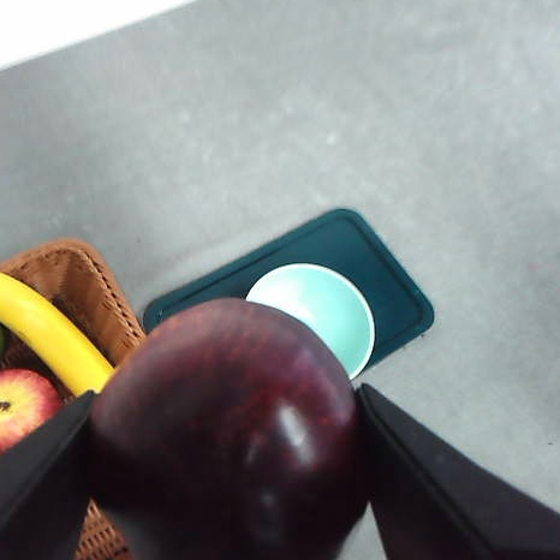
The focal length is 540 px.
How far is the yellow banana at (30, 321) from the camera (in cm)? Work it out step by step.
Actual size ≈ 4.0 cm
Opposite edges: (19, 336), (48, 300)
Size in the image = √((48 − 19)² + (336 − 300)²) = 46 px
Depth = focal length × actual size / size in the image = 540 × 4.0 / 46 = 47.0 cm
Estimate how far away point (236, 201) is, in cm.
61.1
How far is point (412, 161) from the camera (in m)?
0.655
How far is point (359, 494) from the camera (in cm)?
9.9
